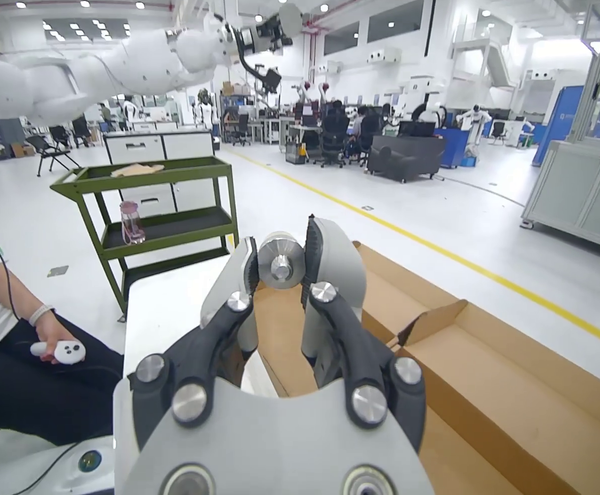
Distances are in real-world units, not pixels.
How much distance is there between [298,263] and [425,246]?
6.689ft

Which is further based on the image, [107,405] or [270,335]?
[107,405]

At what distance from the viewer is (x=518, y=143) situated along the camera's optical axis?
4.837 meters

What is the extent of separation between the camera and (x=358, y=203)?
2.704 m

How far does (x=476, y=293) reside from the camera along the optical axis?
1449 mm

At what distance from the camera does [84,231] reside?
2154mm

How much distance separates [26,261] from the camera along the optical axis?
1702mm

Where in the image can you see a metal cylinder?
(277,265)

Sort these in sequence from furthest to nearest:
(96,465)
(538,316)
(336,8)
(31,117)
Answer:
1. (336,8)
2. (538,316)
3. (96,465)
4. (31,117)

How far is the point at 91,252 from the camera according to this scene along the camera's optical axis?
6.113 ft

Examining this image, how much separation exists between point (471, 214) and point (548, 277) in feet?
3.447

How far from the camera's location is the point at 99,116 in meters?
4.306

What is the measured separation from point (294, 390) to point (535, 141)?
684.9cm

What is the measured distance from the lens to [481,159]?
4490 mm

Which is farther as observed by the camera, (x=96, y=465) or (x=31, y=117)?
(x=96, y=465)

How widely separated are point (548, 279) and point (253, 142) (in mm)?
6014

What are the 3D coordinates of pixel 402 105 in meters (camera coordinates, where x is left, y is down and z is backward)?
(-1.740, -2.420, -3.976)

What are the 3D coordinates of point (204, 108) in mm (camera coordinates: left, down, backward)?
(2131, -3060, -5008)
